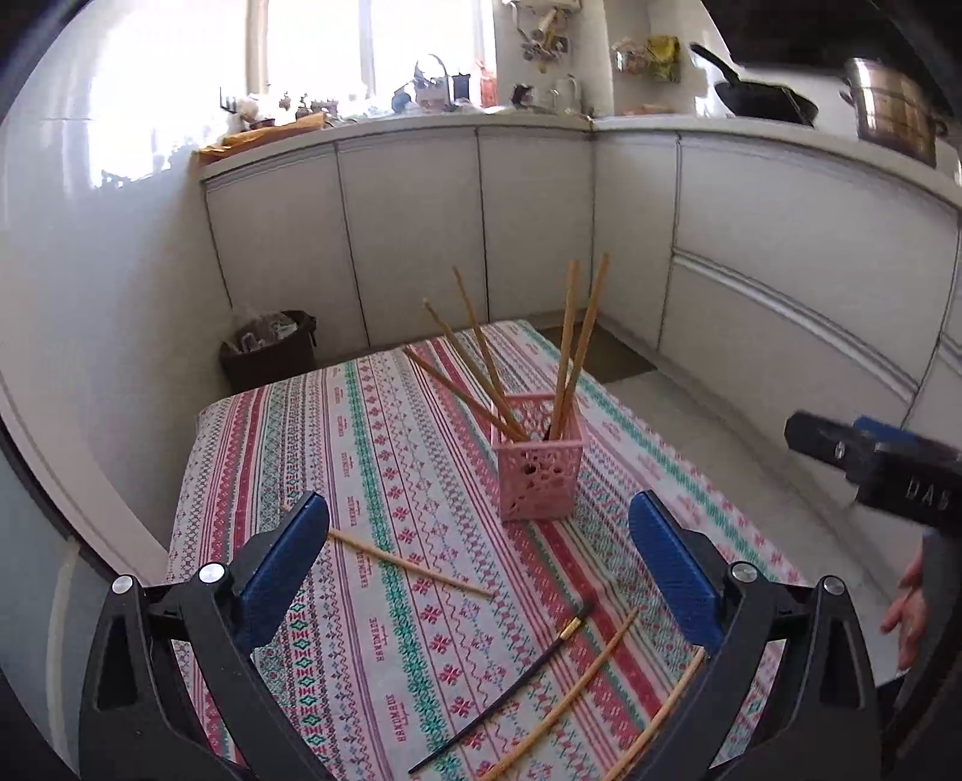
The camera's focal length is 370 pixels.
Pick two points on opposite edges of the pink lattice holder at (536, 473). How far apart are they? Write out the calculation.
Actual size ≈ 11.7 cm
Opposite edges: (535, 393), (541, 519)
Apparent size = sqrt((541 - 535)^2 + (519 - 393)^2) = 126 px
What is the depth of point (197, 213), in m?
0.660
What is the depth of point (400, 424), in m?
0.458
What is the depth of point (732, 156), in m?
0.542
